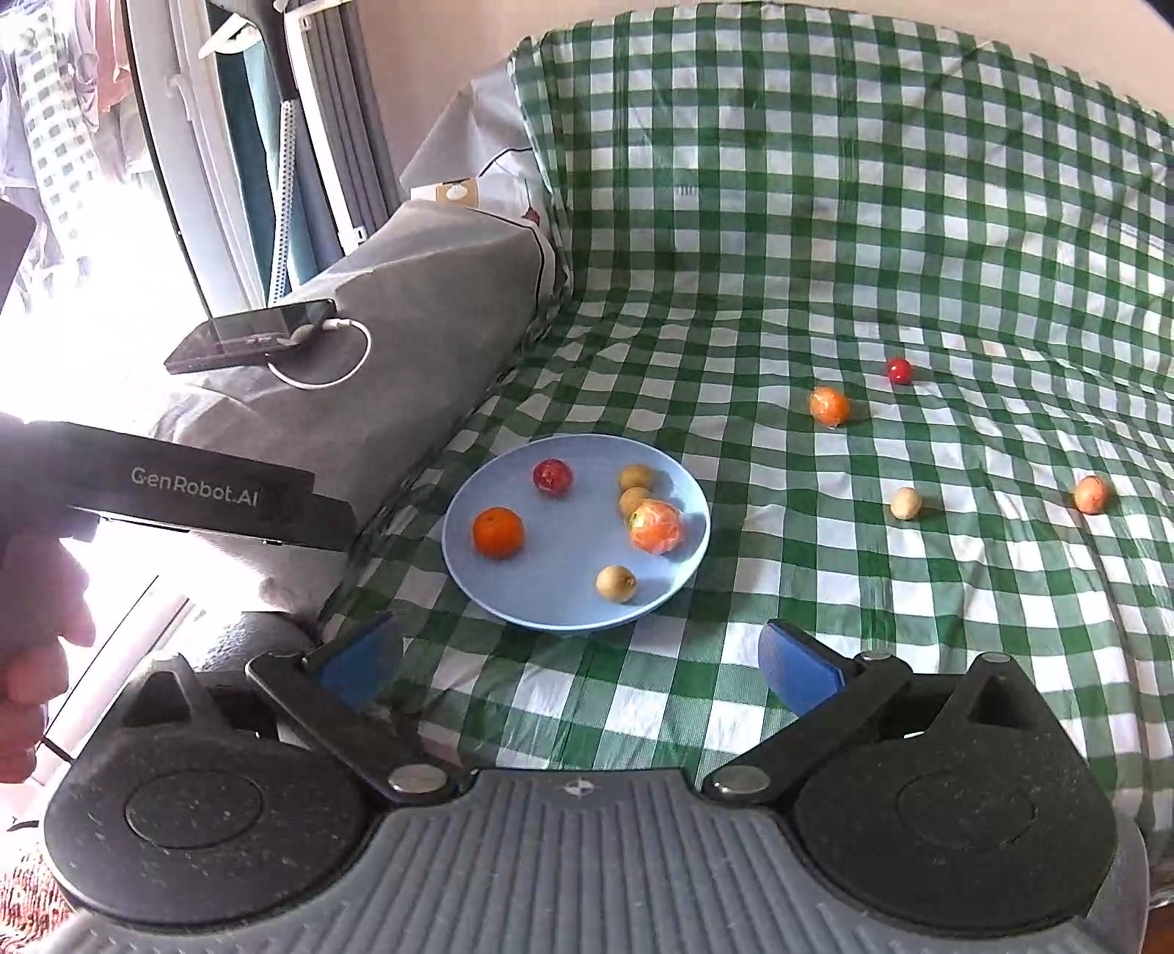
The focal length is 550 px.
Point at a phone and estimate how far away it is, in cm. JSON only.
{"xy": [250, 336], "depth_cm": 36.5}
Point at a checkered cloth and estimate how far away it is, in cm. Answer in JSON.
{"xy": [792, 197], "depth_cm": 57.4}
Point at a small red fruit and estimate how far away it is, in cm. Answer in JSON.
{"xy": [552, 475], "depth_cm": 43.0}
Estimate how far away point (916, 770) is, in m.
0.052
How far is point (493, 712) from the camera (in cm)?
31.6
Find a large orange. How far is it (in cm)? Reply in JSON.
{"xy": [499, 534], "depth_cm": 38.4}
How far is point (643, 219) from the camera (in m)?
0.650
